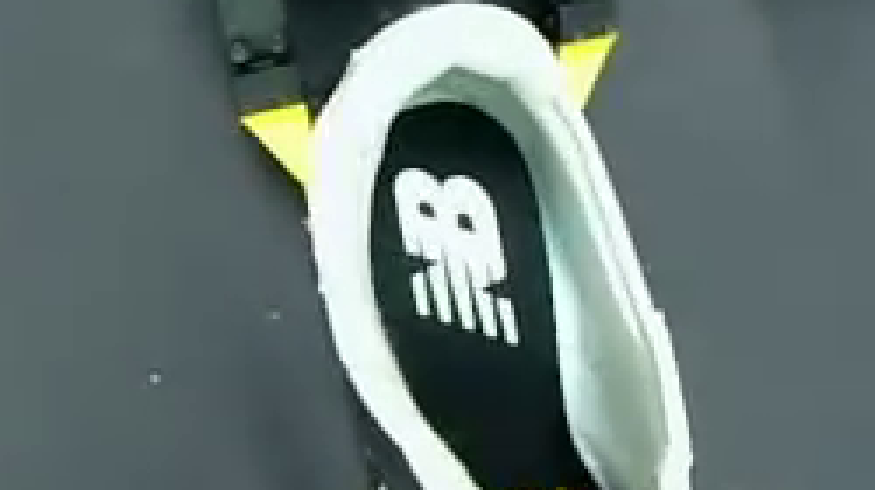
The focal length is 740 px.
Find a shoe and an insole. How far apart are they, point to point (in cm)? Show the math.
Shoe: at (495, 327), depth ≈ 23.5 cm
Insole: at (456, 239), depth ≈ 22.9 cm
Gap across the image ≈ 3.0 cm
Depth gap = 23.5 − 22.9 = 0.6 cm
Straight-line distance = √(gap across the image² + depth gap²) = √(3.0² + 0.6²) = 3.1 cm
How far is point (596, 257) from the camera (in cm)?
20.7
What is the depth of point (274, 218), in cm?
25.5
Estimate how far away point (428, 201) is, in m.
0.226
